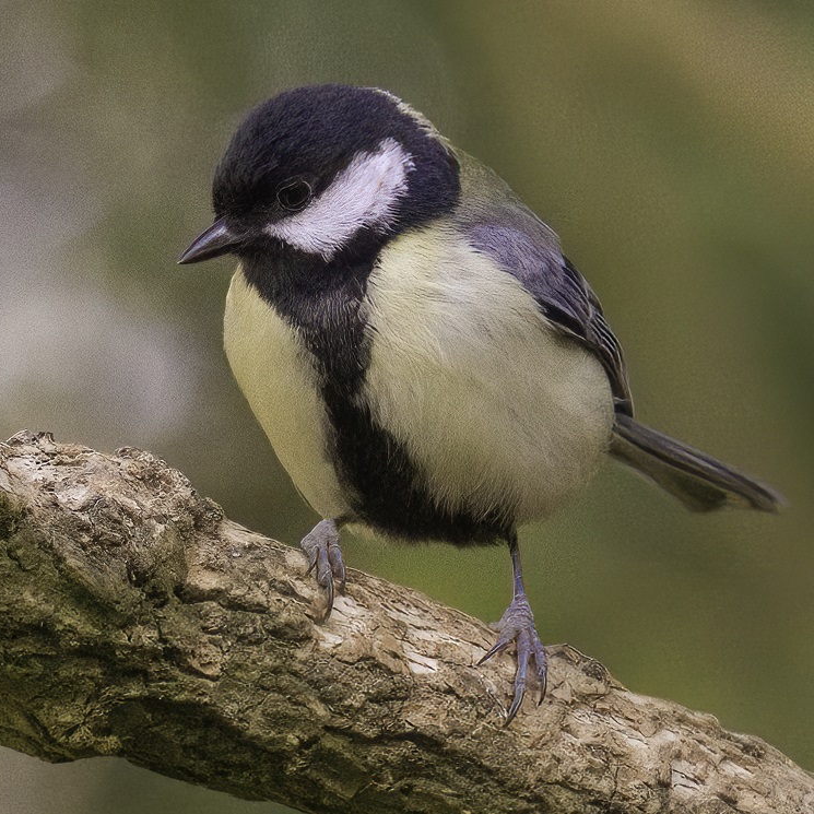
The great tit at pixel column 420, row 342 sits 7.5 inches from the camera.
